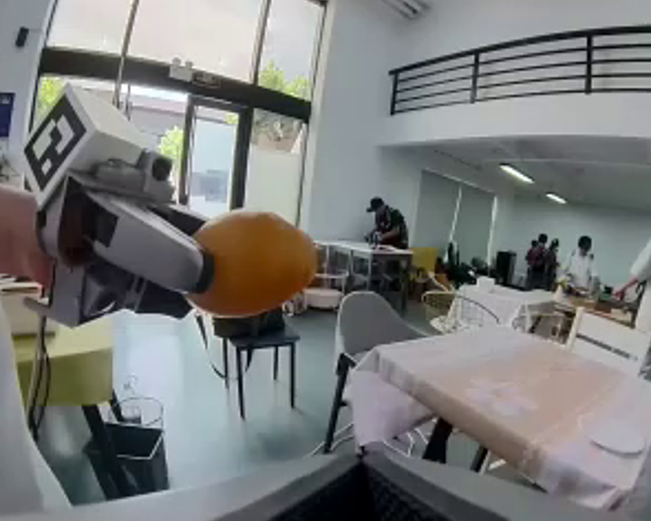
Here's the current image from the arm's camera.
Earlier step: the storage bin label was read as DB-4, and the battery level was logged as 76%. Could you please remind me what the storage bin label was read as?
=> The storage bin label was read as DB-4.
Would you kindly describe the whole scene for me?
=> This is a bright, high-ceilinged room with tall windows, a balcony with a black railing, and several tables and chairs. In the foreground, a robotic gripper holds a rounded orange object near a table covered with a patterned cloth. A few people are standing around work tables in the background.
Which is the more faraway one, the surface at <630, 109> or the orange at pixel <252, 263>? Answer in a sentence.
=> It's the surface at <630, 109>.
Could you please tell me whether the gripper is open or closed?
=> Closed around an object
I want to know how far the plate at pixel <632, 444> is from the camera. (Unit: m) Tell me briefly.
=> Roughly 0.45 m from the viewpoint.
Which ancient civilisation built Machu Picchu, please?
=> The Inca
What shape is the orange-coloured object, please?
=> Rounded, slightly oval
